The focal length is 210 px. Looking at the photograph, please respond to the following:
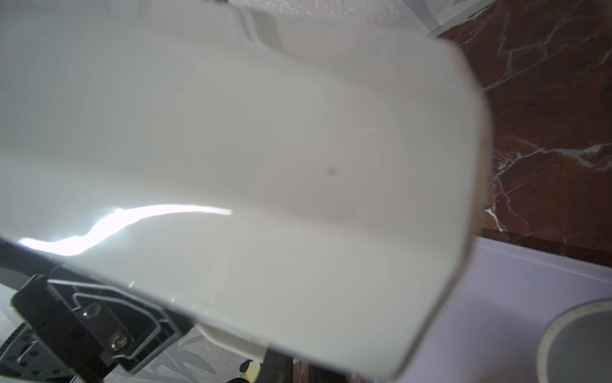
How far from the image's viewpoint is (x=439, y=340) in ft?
0.799

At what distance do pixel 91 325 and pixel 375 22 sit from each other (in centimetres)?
56.7

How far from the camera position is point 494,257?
22.0 cm

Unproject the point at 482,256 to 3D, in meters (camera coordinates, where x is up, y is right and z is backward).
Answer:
(-0.063, 0.197, -0.230)

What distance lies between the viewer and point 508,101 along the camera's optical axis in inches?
9.85

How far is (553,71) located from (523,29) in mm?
74

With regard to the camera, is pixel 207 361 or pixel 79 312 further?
pixel 207 361

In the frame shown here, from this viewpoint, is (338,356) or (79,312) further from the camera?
(79,312)

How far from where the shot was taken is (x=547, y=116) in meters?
0.217

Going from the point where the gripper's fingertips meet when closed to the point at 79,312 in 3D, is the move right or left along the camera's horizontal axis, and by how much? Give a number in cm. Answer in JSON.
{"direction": "left", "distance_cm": 10.5}

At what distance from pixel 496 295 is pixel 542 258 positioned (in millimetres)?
50

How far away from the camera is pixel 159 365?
2.071 ft

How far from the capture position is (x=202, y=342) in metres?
0.671

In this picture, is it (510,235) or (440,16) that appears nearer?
(510,235)

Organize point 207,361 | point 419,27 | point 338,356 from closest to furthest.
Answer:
1. point 338,356
2. point 419,27
3. point 207,361

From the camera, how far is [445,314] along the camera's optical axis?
24.4 centimetres

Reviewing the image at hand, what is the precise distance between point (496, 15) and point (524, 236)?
0.924 feet

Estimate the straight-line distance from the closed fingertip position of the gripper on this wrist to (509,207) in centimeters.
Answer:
25.9

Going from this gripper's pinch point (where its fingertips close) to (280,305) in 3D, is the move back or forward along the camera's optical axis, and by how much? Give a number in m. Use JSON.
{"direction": "back", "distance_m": 0.038}

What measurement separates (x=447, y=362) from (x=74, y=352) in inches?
12.48

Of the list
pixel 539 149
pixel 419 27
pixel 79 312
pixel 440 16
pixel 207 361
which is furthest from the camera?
pixel 207 361

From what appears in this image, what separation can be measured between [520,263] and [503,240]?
0.024 metres

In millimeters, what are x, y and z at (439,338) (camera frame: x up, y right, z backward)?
(-154, 161, -243)

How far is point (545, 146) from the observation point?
0.212 meters

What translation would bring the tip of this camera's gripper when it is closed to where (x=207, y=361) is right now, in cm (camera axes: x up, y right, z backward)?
(-44.6, -28.6, -58.5)

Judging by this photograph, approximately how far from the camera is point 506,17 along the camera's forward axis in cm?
27.8

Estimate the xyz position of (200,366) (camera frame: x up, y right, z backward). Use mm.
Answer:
(-507, -304, -673)
